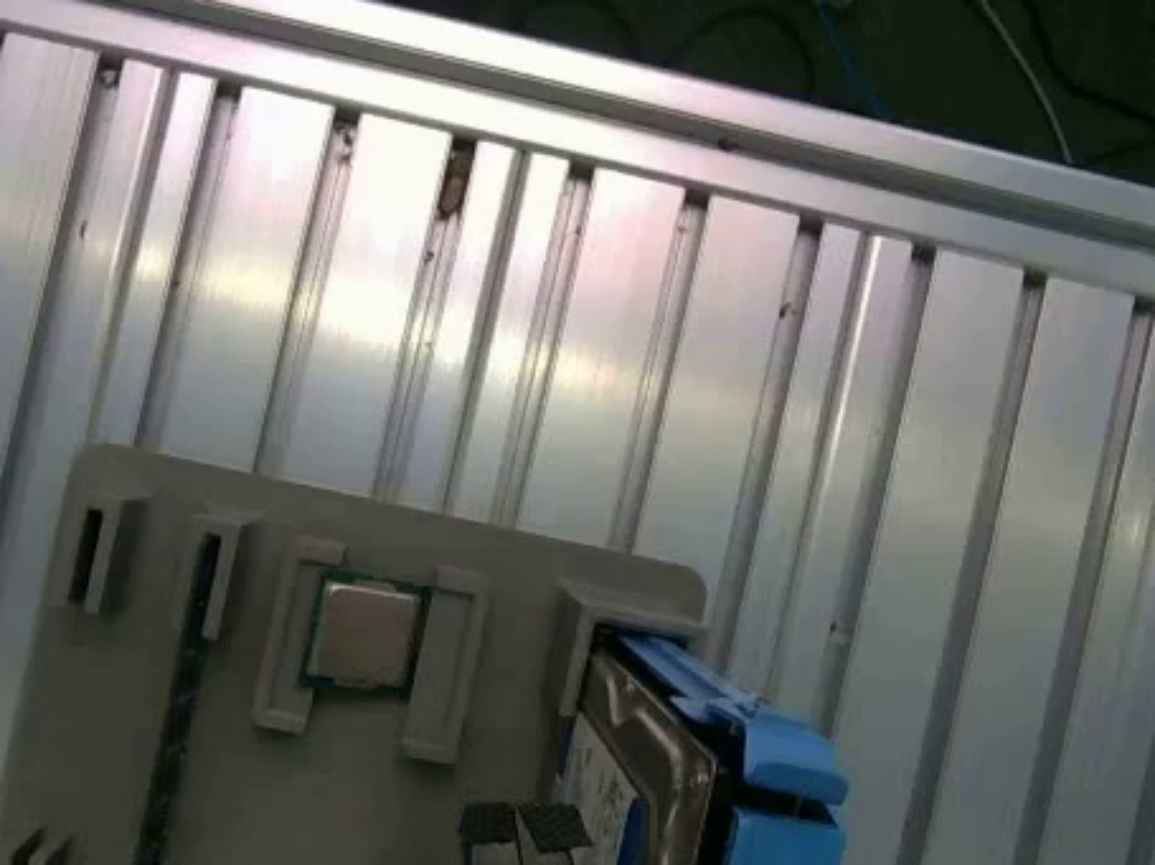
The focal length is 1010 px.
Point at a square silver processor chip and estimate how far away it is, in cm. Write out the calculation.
Position in the image: (366, 622)
Opposite edges: (354, 686), (374, 584)
Size in the image = sqrt((374 - 354)**2 + (686 - 584)**2) = 104 px
Physical size ~ 3.2 cm
Distance = focal length * physical size / size in the image = 1010 * 3.2 / 104 = 31.1 cm
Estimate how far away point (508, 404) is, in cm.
33.2
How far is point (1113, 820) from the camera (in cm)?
33.8
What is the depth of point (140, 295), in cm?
32.9
